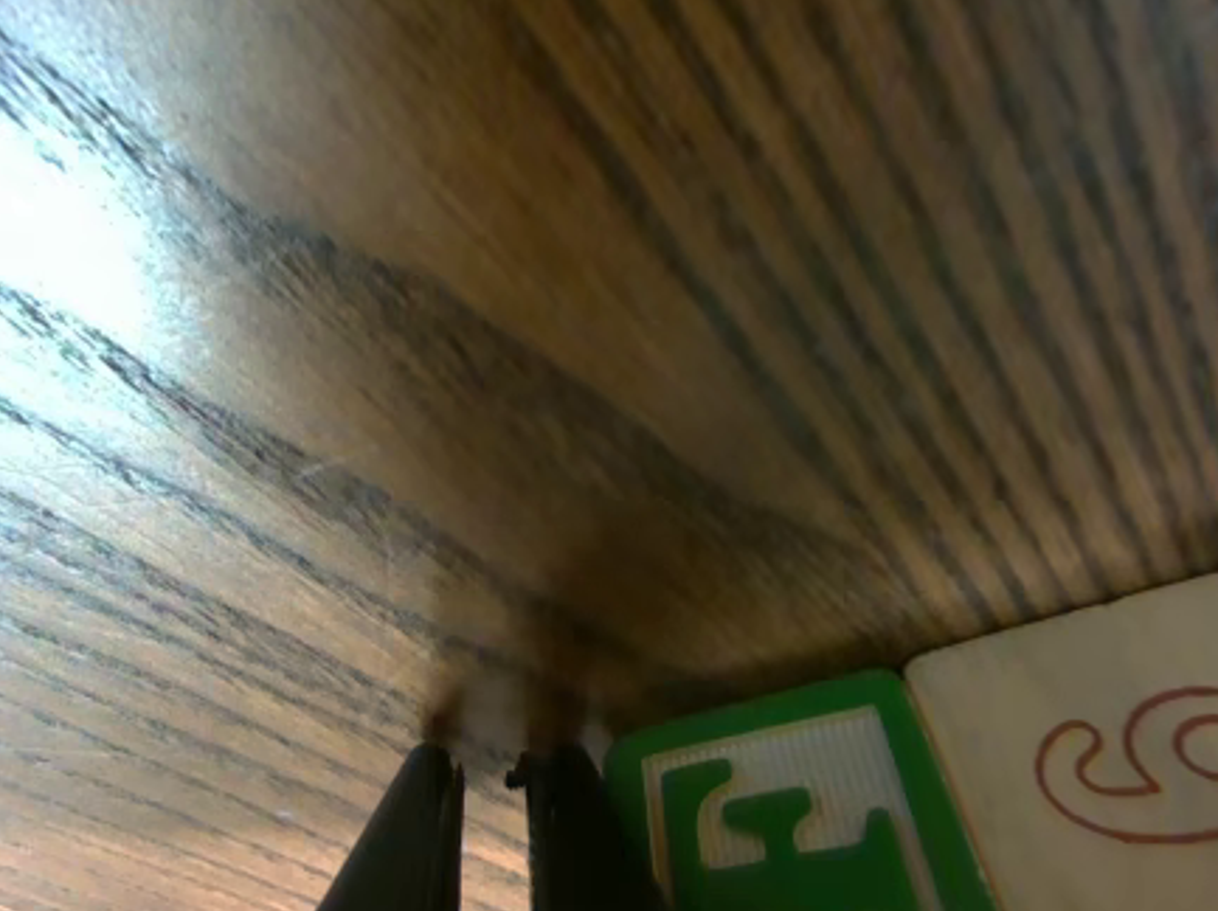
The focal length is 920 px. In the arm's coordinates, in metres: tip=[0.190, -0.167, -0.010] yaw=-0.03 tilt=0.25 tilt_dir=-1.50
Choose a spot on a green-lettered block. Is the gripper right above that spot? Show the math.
Green-lettered block: pixel (780, 791)
Spot straight below the gripper: (477, 769)
Gap right in the image ≈ 0.027 m
Gap up in the image ≈ 0.014 m, ignoring height (the point only appears below the landing spot because of the viewpoint)
Image right, in the arm's axes = (cos(yaw), sin(yaw)) = (cos(-0.03), sin(-0.03)) = (1.000, -0.030)
Image up, in the arm's axes = (-sin(yaw), cos(yaw)) = (0.030, 1.000)
Move = gap right × image right + gap up × image up = 0.027 × (1.000, -0.030) + 0.014 × (0.030, 1.000) = (0.027, 0.013) m
Target = tip + move = (0.190, -0.167) + (0.027, 0.013) = (0.217, -0.154) m
Distance to move = √(0.027² + 0.013²) = 0.030 m
Lined up (within 0.02 m)? 0.030 ≥ 0.02, so no
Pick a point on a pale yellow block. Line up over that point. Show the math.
Pale yellow block: pixel (1199, 873)
Spot straight below the gripper: (477, 769)
Gap right in the image ≈ 0.052 m
Gap up in the image ≈ 0.024 m, ignoring height (the point only appears below the landing spot because of the viewpoint)
Image right, in the arm's axes = (cos(yaw), sin(yaw)) = (cos(-0.03), sin(-0.03)) = (1.000, -0.030)
Image up, in the arm's axes = (-sin(yaw), cos(yaw)) = (0.030, 1.000)
Move = gap right × image right + gap up × image up = 0.052 × (1.000, -0.030) + 0.024 × (0.030, 1.000) = (0.053, 0.022) m
Target = tip + move = (0.190, -0.167) + (0.053, 0.022) = (0.243, -0.145) m
Distance to move = √(0.053² + 0.022²) = 0.057 m
Already lined up (within 0.02 m)? 0.057 ≥ 0.02, so no
